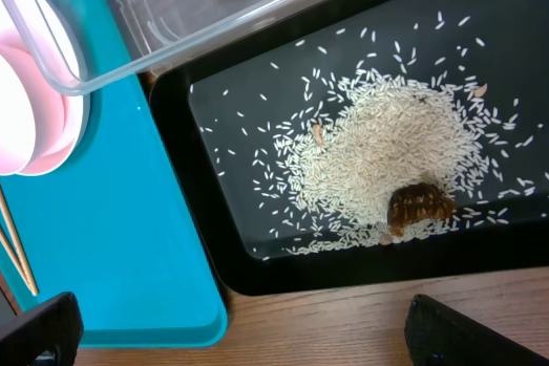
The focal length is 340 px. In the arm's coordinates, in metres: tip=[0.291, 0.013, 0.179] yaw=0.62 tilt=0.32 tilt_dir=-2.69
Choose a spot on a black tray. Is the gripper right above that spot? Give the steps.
Black tray: pixel (525, 244)
Spot straight below the gripper: (318, 149)
Error right in the picture: about 0.138 m
Error up in the picture: about -0.047 m
Picture right, in the arm's axes = (cos(yaw), sin(yaw)) = (cos(0.62), sin(0.62)) = (0.814, 0.581)
Picture up, in the arm's axes = (-sin(yaw), cos(yaw)) = (-0.581, 0.814)
Move = error right * picture right + error up * picture up = 0.138 * (0.814, 0.581) + (-0.047) * (-0.581, 0.814) = (0.140, 0.042) m
Target = tip + move = (0.291, 0.013) + (0.140, 0.042) = (0.431, 0.055) m
Length of the move = sqrt(0.140^2 + 0.042^2) = 0.146 m
Lined up (within 0.02 m)? 0.146 >= 0.02, so no
